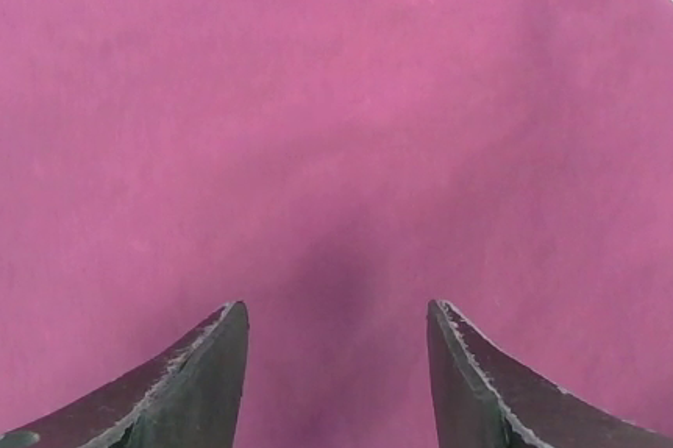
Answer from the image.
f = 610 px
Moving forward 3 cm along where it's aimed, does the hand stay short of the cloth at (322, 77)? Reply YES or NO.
YES
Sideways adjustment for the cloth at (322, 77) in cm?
left: 0.6
